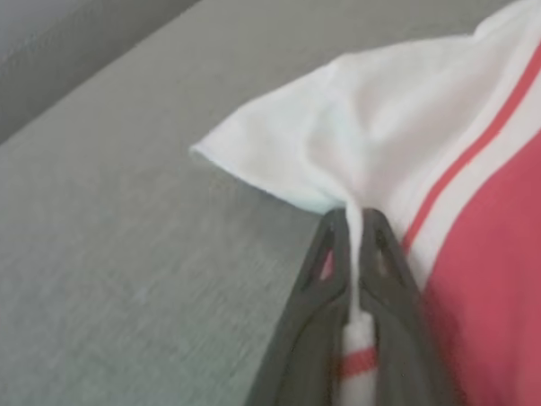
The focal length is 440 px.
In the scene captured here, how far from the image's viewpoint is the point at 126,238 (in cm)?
15.5

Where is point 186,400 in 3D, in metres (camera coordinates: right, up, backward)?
(-0.020, -0.049, -0.115)

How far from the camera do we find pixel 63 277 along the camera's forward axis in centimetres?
15.2

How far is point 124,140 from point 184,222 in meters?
0.06

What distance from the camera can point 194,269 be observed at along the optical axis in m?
0.14

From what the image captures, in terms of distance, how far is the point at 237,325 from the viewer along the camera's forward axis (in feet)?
0.41

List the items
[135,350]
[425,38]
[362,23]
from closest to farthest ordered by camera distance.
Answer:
[135,350] → [425,38] → [362,23]

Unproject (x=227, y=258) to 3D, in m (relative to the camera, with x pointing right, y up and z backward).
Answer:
(-0.012, -0.017, -0.138)

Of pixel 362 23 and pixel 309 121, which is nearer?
pixel 309 121

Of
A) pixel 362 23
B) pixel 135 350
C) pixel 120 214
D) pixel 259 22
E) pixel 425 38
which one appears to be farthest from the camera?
pixel 259 22

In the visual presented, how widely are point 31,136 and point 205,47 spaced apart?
89 mm

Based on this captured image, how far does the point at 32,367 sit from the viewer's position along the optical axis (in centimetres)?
13.4

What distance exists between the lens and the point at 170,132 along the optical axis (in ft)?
0.61

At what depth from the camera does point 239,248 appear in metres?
0.14

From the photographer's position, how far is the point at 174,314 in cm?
13.1

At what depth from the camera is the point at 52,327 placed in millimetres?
140

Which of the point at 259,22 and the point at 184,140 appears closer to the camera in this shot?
the point at 184,140

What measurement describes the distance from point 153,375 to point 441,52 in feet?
0.45

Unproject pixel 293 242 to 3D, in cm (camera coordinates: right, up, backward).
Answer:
(0.7, -1.2, -13.5)

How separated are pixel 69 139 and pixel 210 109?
0.06m

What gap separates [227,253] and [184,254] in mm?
14

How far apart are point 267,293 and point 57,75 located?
332 mm

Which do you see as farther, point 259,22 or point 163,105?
point 259,22
